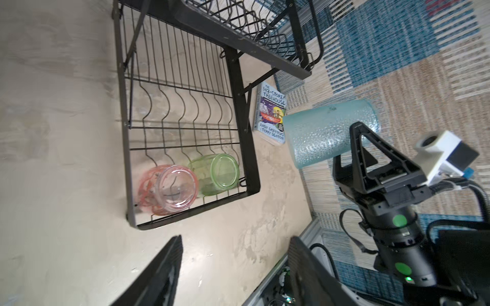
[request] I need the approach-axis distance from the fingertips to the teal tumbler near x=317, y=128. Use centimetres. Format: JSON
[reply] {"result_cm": 15.5}
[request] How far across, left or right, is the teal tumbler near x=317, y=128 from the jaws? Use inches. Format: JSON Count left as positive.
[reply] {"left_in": -4.3}
